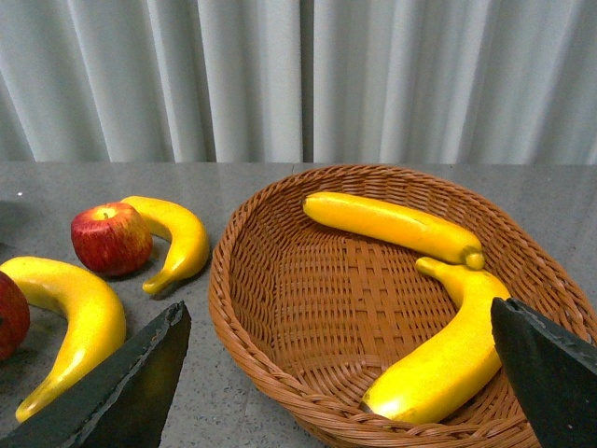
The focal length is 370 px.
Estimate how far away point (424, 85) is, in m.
0.613
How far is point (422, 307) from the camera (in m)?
0.314
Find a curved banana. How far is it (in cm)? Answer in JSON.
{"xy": [59, 287], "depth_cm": 30.6}
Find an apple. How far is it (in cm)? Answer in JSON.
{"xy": [110, 235], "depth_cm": 34.2}
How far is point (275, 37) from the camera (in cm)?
56.9
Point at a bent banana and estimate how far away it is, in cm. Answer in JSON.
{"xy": [413, 229], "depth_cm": 36.0}
